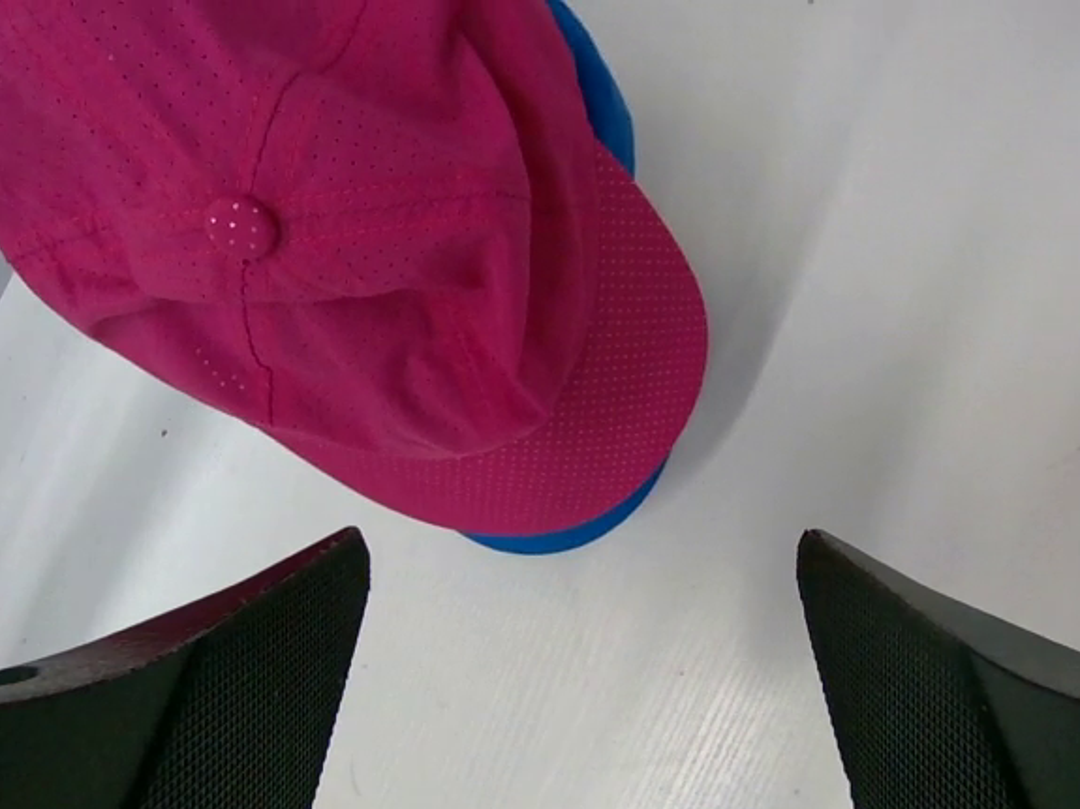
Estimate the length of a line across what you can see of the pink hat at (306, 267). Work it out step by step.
Physical span ≈ 21.5 cm
Edge pixels: (15, 267), (688, 267)
Apparent span = 688 − 15 = 673 px
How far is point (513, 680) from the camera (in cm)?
38.4
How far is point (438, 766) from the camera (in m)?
0.39
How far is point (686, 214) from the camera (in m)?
0.40
